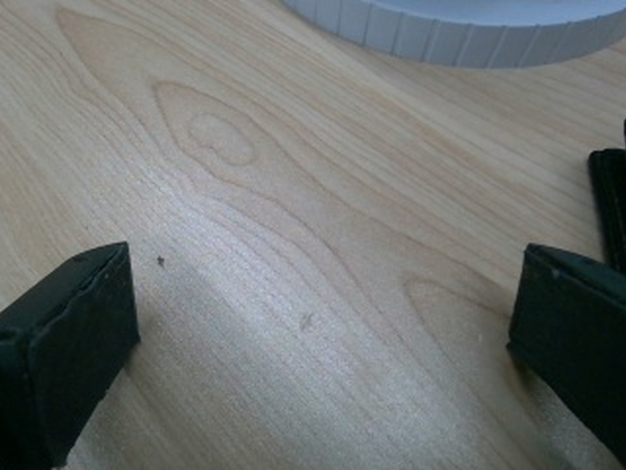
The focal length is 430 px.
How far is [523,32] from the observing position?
0.133m

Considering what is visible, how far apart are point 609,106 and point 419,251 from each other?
8.3 cm

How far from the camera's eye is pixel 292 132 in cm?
12.6

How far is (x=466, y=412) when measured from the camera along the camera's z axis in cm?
9.2

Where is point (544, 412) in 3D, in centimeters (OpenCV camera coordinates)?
(4.9, 3.8, 9.3)

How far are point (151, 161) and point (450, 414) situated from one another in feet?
0.326

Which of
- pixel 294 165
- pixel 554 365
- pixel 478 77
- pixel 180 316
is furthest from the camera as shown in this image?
pixel 478 77

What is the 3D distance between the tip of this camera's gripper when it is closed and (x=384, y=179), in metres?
0.029

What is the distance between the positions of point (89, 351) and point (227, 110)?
8.5 cm

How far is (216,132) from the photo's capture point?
12.5cm

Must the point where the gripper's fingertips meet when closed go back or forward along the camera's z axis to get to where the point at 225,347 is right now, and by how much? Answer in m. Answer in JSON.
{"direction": "back", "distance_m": 0.017}

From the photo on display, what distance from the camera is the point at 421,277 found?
4.19 inches

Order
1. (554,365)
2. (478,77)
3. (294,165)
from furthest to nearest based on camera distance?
1. (478,77)
2. (294,165)
3. (554,365)

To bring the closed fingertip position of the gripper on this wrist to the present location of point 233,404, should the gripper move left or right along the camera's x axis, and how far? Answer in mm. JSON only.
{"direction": "left", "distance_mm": 18}

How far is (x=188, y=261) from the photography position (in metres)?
0.105

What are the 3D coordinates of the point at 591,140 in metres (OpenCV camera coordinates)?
(0.082, -0.028, 0.130)

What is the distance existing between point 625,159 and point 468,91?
0.153 feet

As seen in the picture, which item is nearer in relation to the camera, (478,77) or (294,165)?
(294,165)

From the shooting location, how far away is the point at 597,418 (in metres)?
0.070

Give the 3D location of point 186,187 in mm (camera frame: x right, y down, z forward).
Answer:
(-35, -13, 115)

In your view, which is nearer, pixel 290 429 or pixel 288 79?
pixel 290 429

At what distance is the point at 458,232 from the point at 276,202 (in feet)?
0.158

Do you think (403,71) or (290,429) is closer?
(290,429)

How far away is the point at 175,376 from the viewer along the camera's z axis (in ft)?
0.302

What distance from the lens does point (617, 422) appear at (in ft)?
0.218

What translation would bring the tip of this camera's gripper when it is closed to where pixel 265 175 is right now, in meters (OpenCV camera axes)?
(-0.015, -0.023, 0.005)

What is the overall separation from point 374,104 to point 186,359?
3.61 inches
